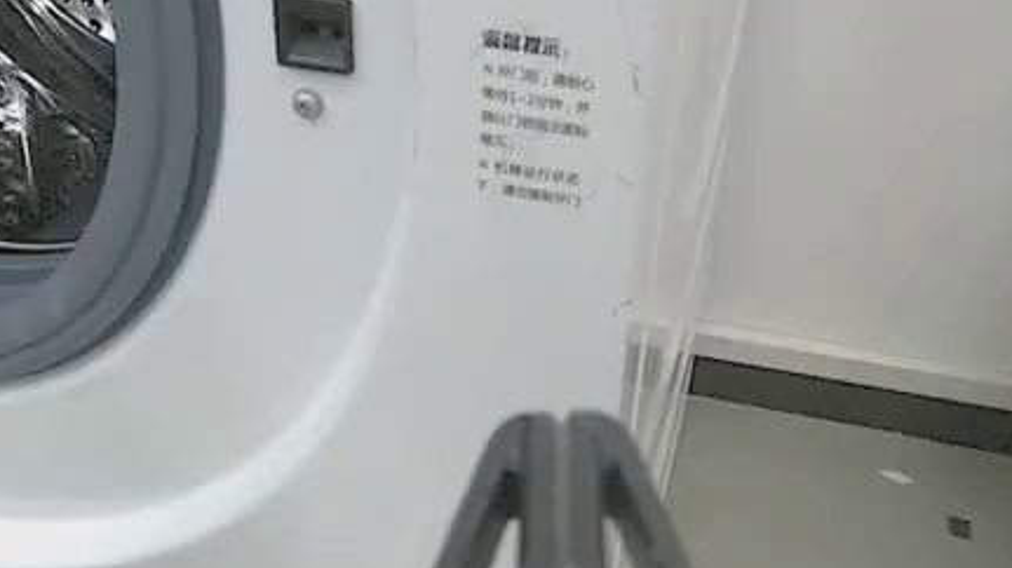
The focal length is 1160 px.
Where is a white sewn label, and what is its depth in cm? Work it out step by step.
Position in the image: (538, 90)
Edge pixels: (536, 31), (536, 205)
Span in pixels = 205 − 31 = 174 px
True span ≈ 4.6 cm
Distance = focal length × true span / span in pixels = 1160 × 4.6 / 174 = 30.7 cm
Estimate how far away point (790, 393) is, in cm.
97.4
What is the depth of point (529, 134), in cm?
30.7
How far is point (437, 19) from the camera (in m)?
0.295
